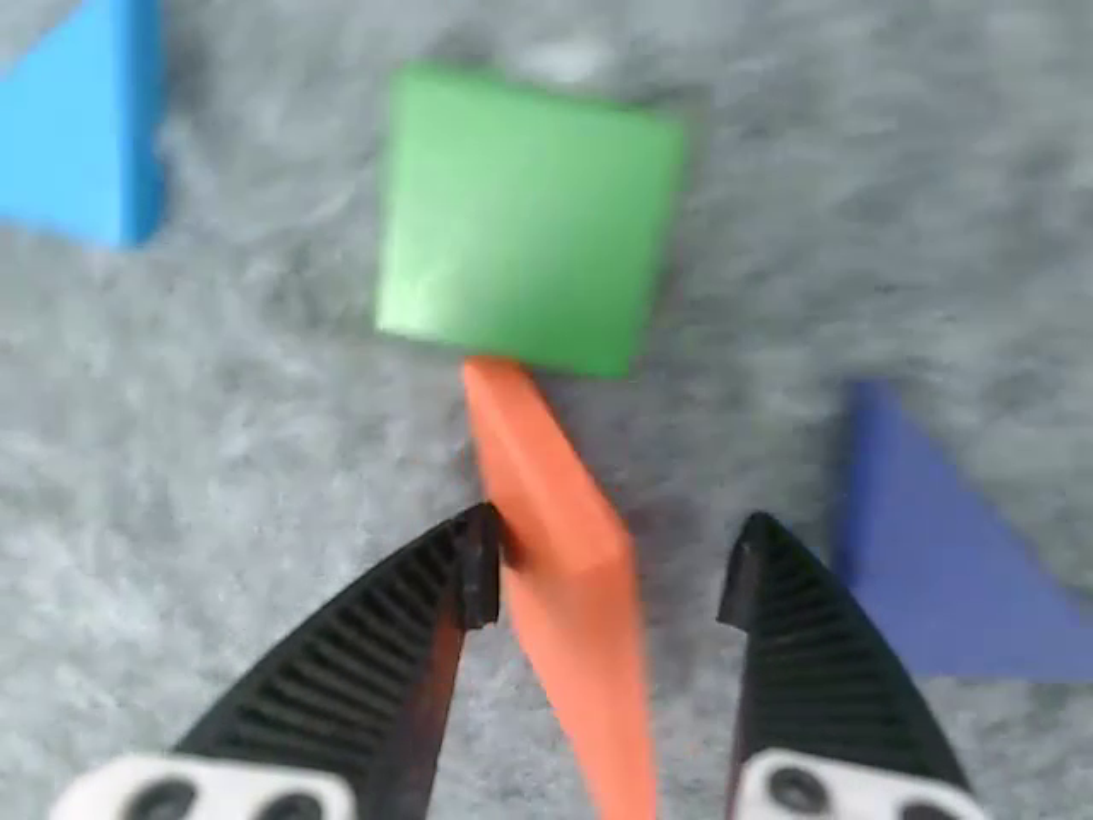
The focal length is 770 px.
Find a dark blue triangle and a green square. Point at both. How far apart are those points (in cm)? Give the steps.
Dark blue triangle: at (962, 598), depth: about 11.5 cm
Green square: at (530, 195), depth: about 9.8 cm
Offset across the image: about 8.4 cm
Depth offset = 11.5 - 9.8 = 1.7 cm
Total distance = sqrt(offset across the image^2 + depth offset^2) = sqrt(8.4^2 + 1.7^2) = 8.6 cm
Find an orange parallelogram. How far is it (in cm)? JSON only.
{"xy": [555, 530], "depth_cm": 9.5}
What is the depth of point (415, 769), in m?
0.086
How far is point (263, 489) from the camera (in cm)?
12.2
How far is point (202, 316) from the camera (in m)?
0.113
